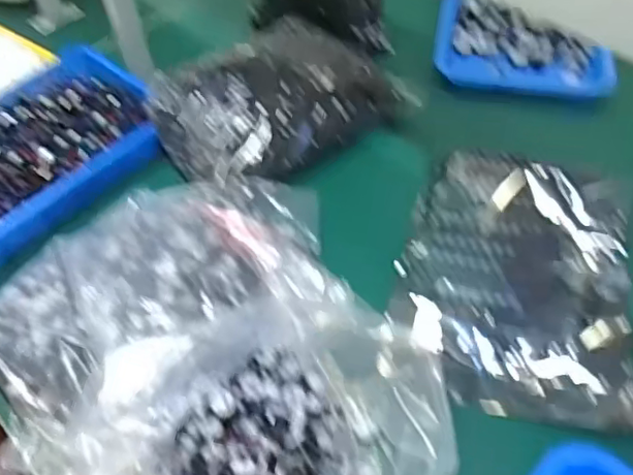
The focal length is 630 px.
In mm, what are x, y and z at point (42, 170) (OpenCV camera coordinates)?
(-362, -88, 817)

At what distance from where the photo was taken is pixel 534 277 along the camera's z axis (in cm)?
73.8

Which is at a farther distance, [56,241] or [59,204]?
[59,204]

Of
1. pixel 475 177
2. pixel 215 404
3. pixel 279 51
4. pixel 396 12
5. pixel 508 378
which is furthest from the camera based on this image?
pixel 396 12

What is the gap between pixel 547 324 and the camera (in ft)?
2.282

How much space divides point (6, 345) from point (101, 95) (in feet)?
1.367

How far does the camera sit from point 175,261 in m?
0.695

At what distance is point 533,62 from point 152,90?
59.1 centimetres

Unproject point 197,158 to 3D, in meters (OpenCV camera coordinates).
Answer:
(-0.159, -0.106, 0.833)

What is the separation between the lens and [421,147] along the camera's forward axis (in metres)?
0.936

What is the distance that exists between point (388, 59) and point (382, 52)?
2.0 centimetres

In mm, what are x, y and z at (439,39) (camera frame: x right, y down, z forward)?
(198, -319, 1025)

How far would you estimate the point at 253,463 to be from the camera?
56.0 centimetres

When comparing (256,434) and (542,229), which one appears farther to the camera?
(542,229)

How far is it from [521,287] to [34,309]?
554 millimetres

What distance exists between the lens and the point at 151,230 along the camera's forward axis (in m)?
0.730

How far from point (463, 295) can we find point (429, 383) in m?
0.169

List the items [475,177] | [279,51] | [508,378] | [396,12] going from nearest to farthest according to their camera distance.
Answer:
[508,378] < [475,177] < [279,51] < [396,12]

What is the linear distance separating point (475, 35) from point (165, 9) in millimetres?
676

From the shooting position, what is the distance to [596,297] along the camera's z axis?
2.362 feet

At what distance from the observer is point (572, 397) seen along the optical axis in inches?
26.28

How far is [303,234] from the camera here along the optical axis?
0.779 meters

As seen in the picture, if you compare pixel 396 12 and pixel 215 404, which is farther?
pixel 396 12
